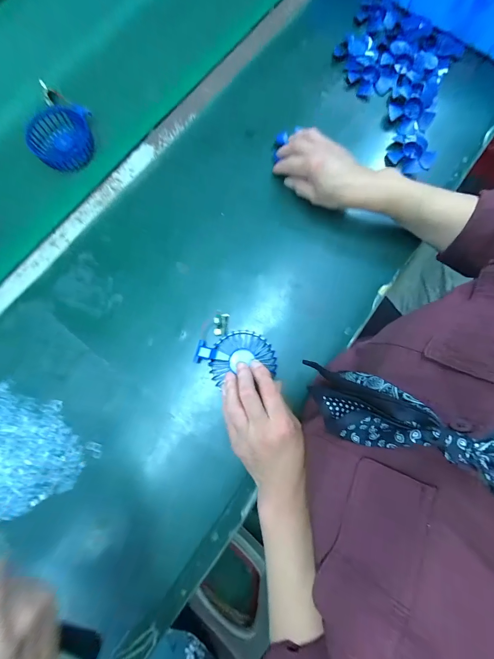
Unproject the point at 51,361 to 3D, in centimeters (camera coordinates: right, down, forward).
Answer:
(-25.6, 4.2, 36.6)

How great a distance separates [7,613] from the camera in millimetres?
192

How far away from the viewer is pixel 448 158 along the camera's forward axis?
1.473 ft

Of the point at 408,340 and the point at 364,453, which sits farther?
the point at 408,340

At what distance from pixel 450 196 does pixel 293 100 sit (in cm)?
29.5

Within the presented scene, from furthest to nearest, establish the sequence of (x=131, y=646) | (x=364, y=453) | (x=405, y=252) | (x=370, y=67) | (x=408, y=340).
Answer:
(x=370, y=67)
(x=405, y=252)
(x=131, y=646)
(x=408, y=340)
(x=364, y=453)

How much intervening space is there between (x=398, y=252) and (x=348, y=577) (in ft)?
1.26

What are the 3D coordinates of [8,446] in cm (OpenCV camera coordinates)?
(-28.8, 14.1, 33.7)

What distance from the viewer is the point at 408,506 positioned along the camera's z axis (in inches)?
7.16

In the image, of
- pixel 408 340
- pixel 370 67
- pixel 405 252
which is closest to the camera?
pixel 408 340

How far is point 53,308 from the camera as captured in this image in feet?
1.24

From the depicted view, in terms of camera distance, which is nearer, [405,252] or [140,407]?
[140,407]

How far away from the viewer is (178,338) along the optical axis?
0.38 metres

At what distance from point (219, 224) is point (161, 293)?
136mm

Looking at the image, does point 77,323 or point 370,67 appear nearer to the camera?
point 77,323

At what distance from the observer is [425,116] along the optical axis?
1.462 feet

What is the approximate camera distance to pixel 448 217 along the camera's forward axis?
1.155 feet

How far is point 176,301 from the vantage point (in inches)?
15.36

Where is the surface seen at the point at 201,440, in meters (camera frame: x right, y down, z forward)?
(-0.057, 0.139, 0.352)

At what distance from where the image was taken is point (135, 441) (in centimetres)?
35.0

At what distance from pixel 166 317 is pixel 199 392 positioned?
0.11 meters

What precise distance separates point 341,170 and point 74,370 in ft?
1.43

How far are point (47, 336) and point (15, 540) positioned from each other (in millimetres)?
235
